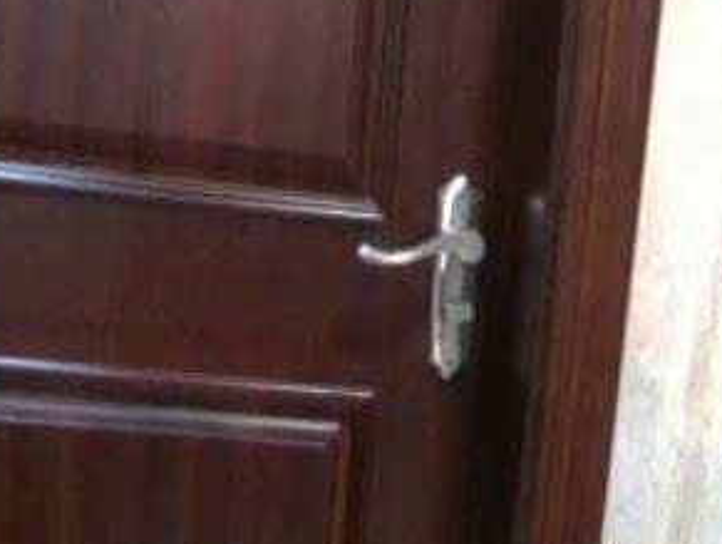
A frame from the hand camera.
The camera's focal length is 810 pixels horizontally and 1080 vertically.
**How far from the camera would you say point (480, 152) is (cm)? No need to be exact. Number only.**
79

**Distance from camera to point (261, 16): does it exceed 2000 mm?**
no

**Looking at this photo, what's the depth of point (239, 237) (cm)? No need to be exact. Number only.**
76

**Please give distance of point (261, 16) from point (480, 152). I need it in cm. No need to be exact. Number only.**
23

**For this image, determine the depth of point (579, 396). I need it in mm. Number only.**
704

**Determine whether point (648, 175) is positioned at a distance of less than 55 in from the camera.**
yes

